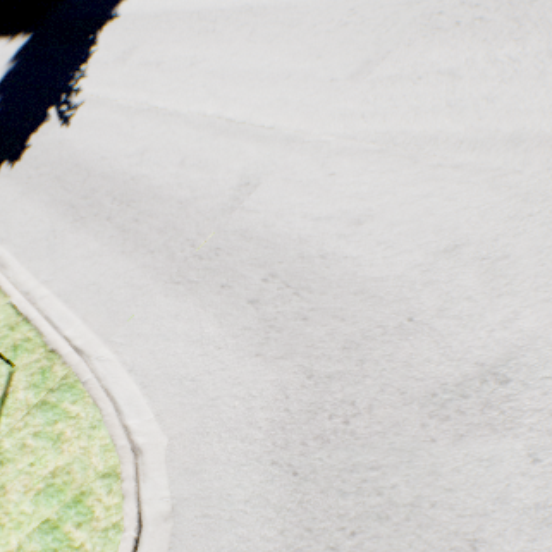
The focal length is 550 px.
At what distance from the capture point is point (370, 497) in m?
4.16

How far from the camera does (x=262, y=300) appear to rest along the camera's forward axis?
6.24 meters

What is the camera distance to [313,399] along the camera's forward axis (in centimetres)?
502

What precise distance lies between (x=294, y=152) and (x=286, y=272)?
2.31 meters

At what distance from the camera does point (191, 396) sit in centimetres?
565

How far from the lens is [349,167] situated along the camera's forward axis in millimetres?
7258

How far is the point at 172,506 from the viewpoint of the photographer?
4.78 metres

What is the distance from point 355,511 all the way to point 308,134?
5.51 m

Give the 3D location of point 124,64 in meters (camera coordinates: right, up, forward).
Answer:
(-3.68, 4.89, 13.92)

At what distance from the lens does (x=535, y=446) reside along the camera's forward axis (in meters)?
4.00

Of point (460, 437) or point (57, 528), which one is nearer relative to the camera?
point (460, 437)

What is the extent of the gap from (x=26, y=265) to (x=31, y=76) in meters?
10.2

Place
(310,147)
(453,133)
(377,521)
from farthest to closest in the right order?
(310,147)
(453,133)
(377,521)

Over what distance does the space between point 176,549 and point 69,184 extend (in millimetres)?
8177

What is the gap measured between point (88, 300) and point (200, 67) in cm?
586

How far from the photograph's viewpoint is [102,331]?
7.17 meters

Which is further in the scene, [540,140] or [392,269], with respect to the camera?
[540,140]

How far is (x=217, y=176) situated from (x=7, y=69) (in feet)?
48.2

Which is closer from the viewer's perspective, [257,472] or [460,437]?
[460,437]

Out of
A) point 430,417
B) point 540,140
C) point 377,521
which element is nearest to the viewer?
point 377,521

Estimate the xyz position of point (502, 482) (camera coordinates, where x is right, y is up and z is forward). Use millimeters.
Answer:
(1603, -1483, 3899)

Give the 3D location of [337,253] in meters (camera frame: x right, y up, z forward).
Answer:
(0.65, 0.19, 6.26)

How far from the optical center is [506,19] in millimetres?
7989
